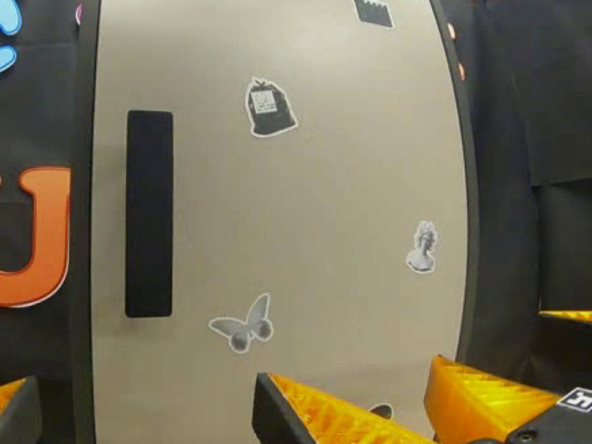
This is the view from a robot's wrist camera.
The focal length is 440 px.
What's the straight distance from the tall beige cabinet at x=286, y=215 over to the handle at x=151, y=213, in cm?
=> approximately 10.4 cm
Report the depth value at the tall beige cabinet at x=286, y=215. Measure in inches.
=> approximately 13.2 in
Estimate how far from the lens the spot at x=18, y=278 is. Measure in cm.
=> approximately 61.9 cm
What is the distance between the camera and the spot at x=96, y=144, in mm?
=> approximately 278 mm
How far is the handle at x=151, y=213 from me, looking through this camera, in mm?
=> approximately 291 mm
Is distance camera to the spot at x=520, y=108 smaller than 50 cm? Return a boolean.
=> false
